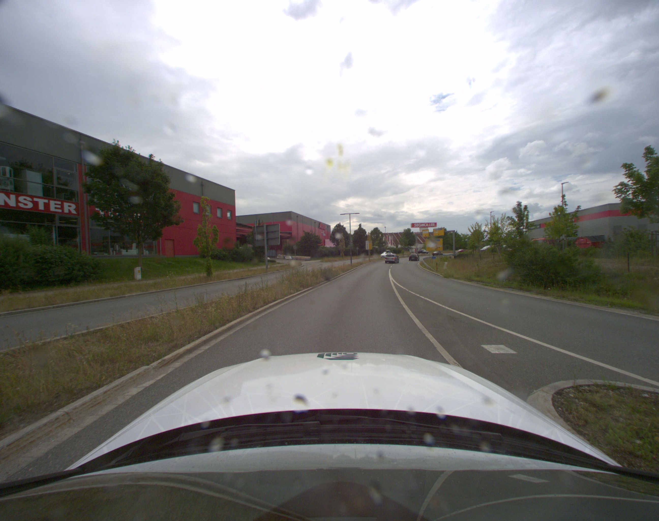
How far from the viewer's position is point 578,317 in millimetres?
6949

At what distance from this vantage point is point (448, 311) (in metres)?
7.43

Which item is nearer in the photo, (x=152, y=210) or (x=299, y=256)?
(x=152, y=210)

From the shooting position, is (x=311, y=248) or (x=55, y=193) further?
(x=311, y=248)

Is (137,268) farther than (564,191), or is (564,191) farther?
(564,191)

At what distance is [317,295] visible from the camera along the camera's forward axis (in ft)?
34.8

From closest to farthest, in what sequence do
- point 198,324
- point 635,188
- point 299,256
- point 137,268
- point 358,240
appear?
point 198,324, point 635,188, point 137,268, point 299,256, point 358,240

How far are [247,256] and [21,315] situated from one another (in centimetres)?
2662

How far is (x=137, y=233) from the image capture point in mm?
20278

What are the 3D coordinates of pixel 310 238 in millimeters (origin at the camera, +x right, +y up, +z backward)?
(-5361, 4432, -54882)

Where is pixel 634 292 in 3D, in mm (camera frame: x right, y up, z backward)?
(12997, -1423, -10652)

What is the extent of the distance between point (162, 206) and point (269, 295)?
15611mm

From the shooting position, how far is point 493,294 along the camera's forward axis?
11.2 metres

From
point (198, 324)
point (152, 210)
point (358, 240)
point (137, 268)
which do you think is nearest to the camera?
point (198, 324)

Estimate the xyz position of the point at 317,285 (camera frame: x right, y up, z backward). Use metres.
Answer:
(-0.90, -1.45, -13.51)

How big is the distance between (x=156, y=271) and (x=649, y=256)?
112ft

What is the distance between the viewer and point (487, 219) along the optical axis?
1060 inches

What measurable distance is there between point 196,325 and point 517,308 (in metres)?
9.50

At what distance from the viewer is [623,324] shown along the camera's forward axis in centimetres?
610

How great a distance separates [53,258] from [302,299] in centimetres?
1448

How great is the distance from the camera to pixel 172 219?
21.3 m

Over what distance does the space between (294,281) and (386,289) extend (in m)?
4.88

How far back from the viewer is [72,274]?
47.3 feet
